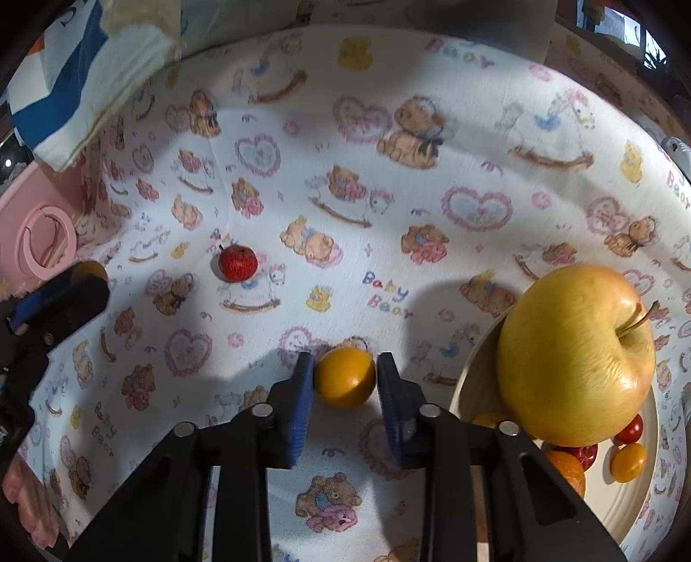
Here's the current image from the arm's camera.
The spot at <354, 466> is 0 mm above the table.
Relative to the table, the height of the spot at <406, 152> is 83 mm.
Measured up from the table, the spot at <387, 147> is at 84 mm.
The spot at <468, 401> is 19 mm above the table.
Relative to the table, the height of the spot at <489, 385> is 17 mm.
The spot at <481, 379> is 20 mm above the table.
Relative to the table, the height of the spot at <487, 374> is 19 mm.
